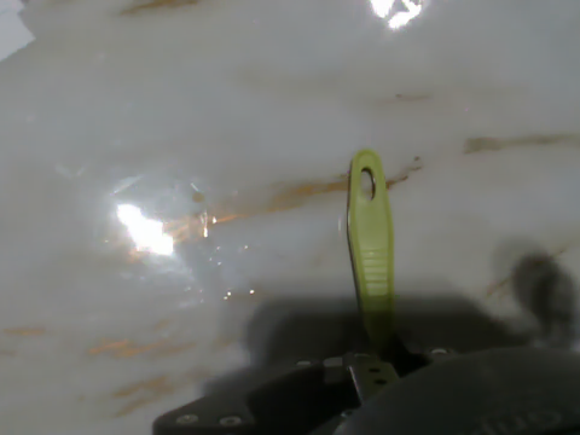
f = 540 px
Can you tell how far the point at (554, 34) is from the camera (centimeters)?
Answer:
24.6
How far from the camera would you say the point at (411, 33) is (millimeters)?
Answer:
236
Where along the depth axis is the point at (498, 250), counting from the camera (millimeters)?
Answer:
232
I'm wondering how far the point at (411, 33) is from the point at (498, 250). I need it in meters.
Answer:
0.100
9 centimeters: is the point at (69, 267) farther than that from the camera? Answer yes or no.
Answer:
yes
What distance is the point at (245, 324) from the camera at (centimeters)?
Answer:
21.4
